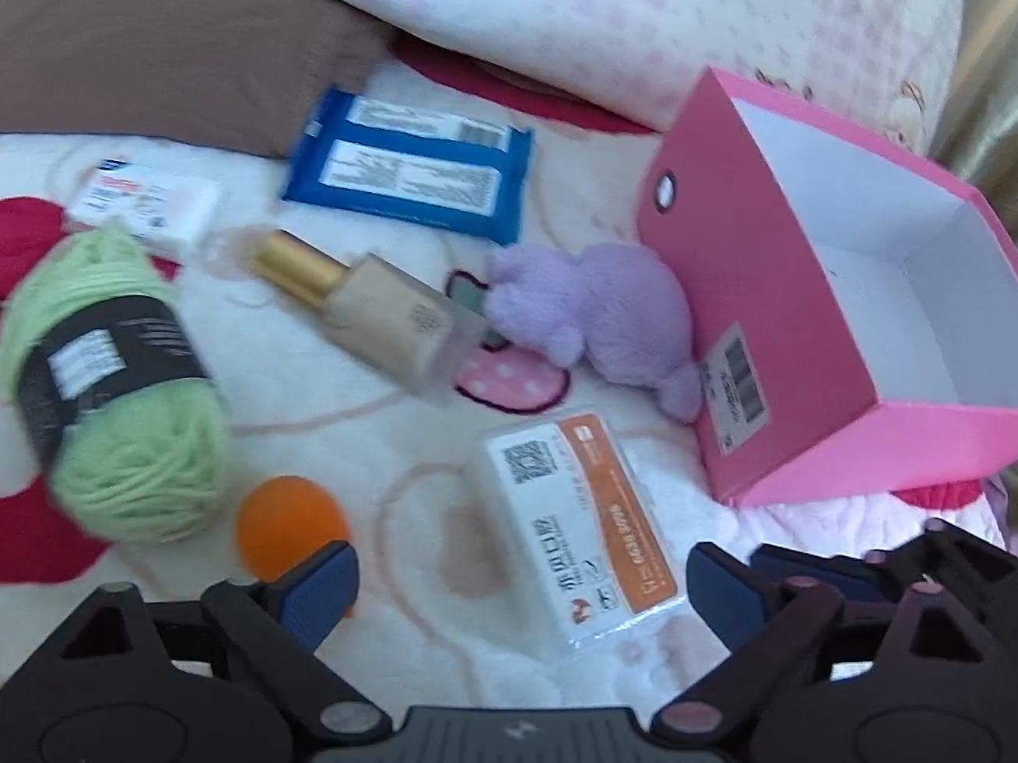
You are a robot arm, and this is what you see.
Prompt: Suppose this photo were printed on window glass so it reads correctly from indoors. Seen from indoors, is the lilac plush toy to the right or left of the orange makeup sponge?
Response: Right

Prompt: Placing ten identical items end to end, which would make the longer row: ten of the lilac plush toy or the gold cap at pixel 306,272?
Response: The lilac plush toy

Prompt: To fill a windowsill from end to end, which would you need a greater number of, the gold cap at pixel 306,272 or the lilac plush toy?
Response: The gold cap

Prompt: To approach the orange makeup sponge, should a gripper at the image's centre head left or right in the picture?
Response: Left

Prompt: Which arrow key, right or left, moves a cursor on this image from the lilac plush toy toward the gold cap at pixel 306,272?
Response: Left

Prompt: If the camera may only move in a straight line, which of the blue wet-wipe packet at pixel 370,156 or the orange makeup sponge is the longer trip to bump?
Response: The blue wet-wipe packet

